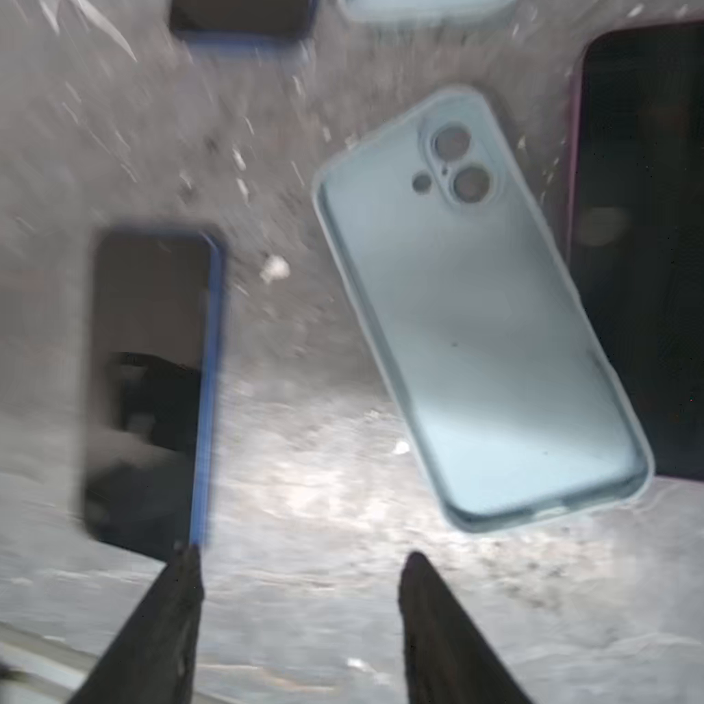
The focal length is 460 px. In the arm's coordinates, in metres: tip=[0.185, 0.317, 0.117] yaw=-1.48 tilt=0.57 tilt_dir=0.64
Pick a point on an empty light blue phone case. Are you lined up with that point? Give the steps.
Empty light blue phone case: pixel (481, 310)
Going straight down, the gripper lands at: (375, 438)
Gap right in the image ≈ 0.043 m
Gap up in the image ≈ 0.050 m
Image right, in the arm's axes = (cos(yaw), sin(yaw)) = (cos(-1.48), sin(-1.48)) = (0.091, -0.996)
Image up, in the arm's axes = (-sin(yaw), cos(yaw)) = (0.996, 0.091)
Move = gap right * image right + gap up * image up = 0.043 * (0.091, -0.996) + 0.050 * (0.996, 0.091) = (0.054, -0.038) m
New position = tip + move = (0.185, 0.317) + (0.054, -0.038) = (0.239, 0.279) m
Distance to move = sqrt(0.054^2 + (-0.038)^2) = 0.066 m
Lined up (within 0.02 m)? 0.066 >= 0.02, so no
